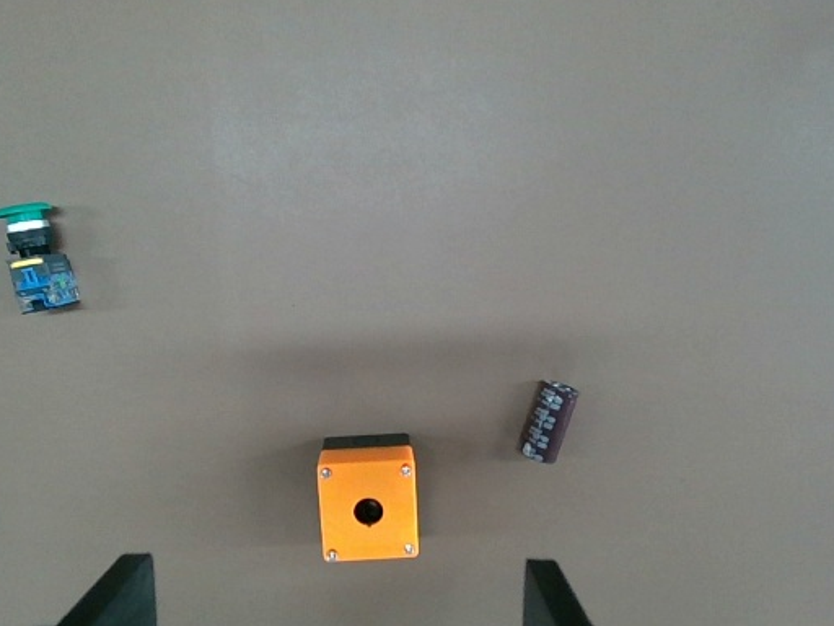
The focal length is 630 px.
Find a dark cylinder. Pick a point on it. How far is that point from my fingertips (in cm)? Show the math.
Where the fingertips would meet: pixel (345, 574), depth ≈ 16.4 cm
Dark cylinder: pixel (549, 421), depth ≈ 49.6 cm
Forward = object depth - fingertip depth = 49.6 - 16.4 = 33.2 cm
Right of the fingertips ≈ 13.9 cm
Down from the fingertips ≈ 0.0 cm
Straight-line distance = √(forward² + right² + down²) = √(33.2² + 13.9² + 0.0²) = 36.0 cm
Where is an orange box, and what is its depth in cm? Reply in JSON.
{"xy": [367, 502], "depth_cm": 48.3}
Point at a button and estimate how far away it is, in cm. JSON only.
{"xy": [26, 245], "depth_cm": 45.7}
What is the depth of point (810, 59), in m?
0.47
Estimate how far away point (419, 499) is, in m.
0.54
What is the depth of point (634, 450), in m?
0.53
